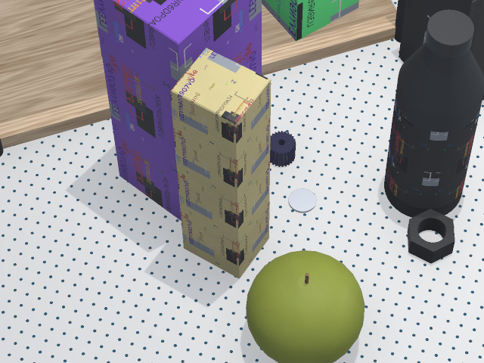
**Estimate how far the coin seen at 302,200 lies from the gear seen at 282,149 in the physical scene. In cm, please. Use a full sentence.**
The vector from the gear seen at 282,149 to the coin seen at 302,200 has a length of 4.2 cm.

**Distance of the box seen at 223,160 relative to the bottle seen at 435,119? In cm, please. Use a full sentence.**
Measured point to point, the bottle seen at 435,119 and the box seen at 223,160 are 15.0 cm apart.

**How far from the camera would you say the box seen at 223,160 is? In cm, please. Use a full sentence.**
The camera sees the box seen at 223,160 at a depth of 91.3 cm.

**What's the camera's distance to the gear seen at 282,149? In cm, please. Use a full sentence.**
The gear seen at 282,149 appears at a camera distance of 107.1 cm.

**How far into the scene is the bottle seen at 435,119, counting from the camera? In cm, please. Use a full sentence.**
The bottle seen at 435,119 has a depth from the camera of 95.2 cm.

